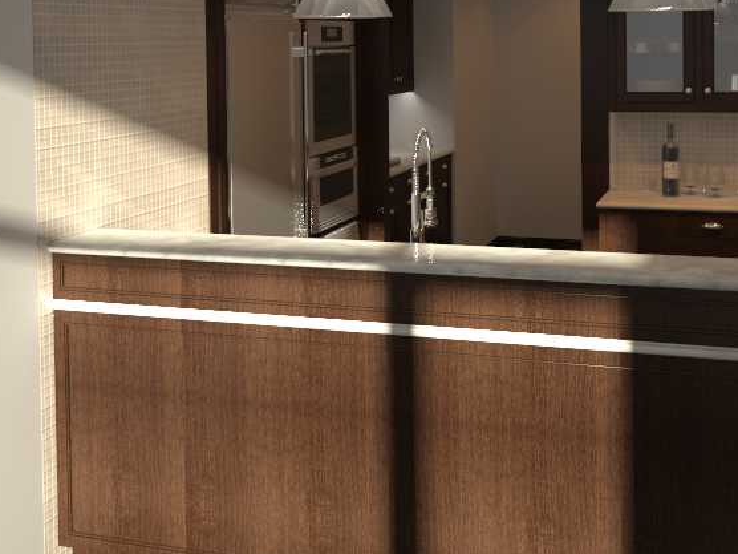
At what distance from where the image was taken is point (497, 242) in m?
10.1

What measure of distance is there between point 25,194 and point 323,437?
1.18 meters

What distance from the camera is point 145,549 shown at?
3.90m

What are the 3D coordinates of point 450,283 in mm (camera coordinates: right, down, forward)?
(233, 15, 3416)

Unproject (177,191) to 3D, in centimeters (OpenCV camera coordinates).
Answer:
(-76, -33, 462)

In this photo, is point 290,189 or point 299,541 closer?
point 299,541

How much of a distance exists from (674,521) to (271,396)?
1198 millimetres

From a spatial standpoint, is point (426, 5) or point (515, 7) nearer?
point (426, 5)

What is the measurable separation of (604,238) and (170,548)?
2.94 meters

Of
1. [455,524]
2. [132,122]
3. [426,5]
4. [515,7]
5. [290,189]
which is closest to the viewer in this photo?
[455,524]

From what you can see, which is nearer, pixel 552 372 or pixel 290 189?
pixel 552 372

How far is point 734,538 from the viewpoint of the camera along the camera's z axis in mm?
3321

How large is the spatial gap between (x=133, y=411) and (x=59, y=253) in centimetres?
56

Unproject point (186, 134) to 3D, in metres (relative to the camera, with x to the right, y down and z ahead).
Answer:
(-0.73, -0.56, 4.66)

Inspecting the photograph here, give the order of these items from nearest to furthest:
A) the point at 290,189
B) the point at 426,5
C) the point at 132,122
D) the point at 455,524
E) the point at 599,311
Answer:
1. the point at 599,311
2. the point at 455,524
3. the point at 132,122
4. the point at 290,189
5. the point at 426,5

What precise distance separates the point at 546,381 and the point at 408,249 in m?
0.58

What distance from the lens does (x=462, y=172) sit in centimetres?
903

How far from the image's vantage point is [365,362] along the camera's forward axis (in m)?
3.55

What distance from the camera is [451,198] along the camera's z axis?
8850 millimetres

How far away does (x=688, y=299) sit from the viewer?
127 inches

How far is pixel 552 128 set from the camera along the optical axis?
10048 mm

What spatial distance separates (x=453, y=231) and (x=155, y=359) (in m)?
5.32

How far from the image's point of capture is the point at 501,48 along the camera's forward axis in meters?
10.0
